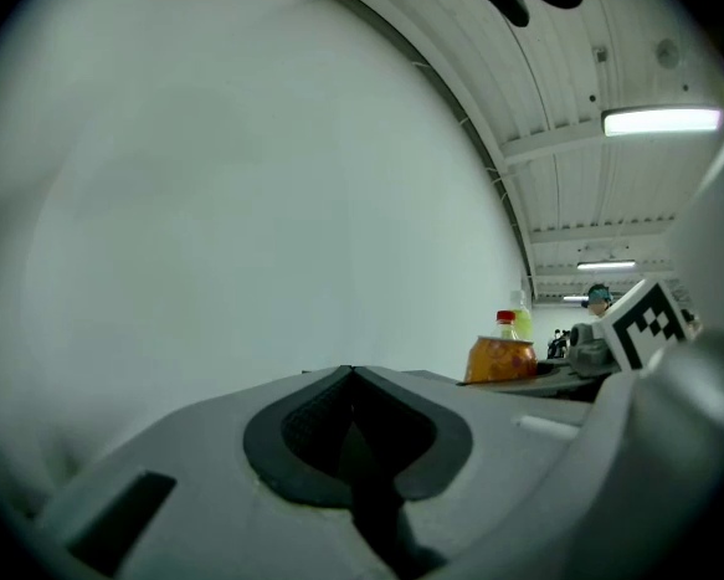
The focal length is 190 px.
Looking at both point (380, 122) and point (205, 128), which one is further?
point (380, 122)

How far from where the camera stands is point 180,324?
0.220 m

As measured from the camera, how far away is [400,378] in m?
0.099

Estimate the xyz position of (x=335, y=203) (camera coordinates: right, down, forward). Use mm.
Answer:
(-59, -199, 399)

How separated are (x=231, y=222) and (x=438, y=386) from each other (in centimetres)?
35.4

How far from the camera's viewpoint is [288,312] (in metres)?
0.340

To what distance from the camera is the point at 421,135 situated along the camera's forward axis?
66.1 cm

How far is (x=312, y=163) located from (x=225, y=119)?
0.206 m

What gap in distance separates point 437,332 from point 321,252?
1.861ft

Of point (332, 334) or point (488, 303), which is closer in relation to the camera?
point (332, 334)

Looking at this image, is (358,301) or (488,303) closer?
(358,301)

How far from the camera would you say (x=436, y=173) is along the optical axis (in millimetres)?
720

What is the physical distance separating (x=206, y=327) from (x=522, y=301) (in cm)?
58.0

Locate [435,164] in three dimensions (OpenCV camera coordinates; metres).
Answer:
(0.340, -0.563, 0.719)

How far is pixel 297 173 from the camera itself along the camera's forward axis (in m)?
0.335

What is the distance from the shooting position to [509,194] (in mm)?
1613

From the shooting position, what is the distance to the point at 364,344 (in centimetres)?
46.6
